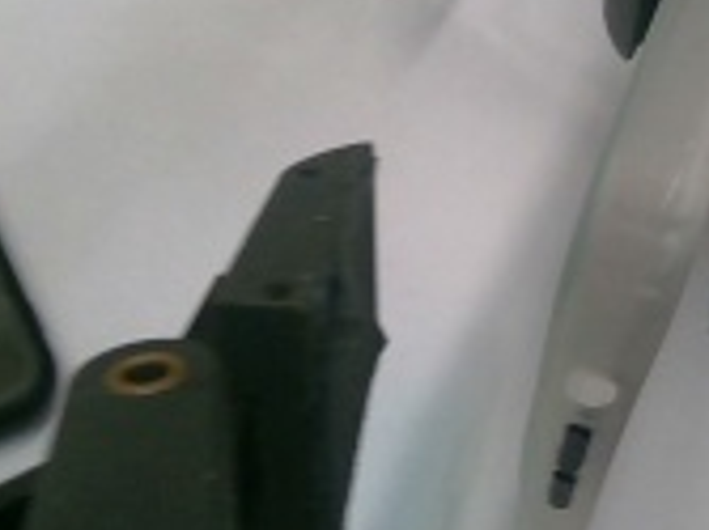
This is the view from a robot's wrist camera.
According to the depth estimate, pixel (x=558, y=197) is 0.296 meters from the camera.
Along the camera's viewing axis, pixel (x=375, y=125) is 0.289 meters out.
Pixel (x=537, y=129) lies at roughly 0.309 meters from the camera.
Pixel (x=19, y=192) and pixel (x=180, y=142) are 0.045 meters apart.
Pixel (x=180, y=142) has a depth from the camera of 0.265 meters.
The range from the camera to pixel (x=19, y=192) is 0.243 meters.
